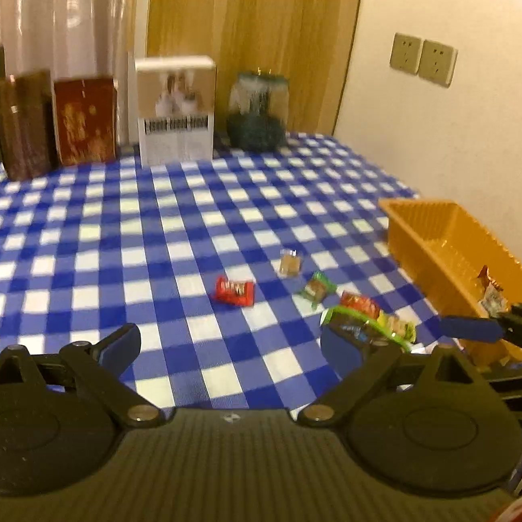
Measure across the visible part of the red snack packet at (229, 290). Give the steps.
Physical size: about 3.9 cm
Endpoints: (215, 288), (253, 295)
Apparent size = sqrt((253 - 215)^2 + (295 - 288)^2) = 39 px
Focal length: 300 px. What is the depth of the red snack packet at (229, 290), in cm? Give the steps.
Distance from the camera = focal length * physical size / apparent size = 300 * 3.9 / 39 = 30.0 cm
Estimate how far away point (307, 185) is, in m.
0.511
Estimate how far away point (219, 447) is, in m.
0.050
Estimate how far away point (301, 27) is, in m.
0.539
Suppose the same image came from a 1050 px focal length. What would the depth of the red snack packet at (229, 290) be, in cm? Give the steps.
Distance from the camera = focal length * physical size / apparent size = 1050 * 3.9 / 39 = 105.0 cm
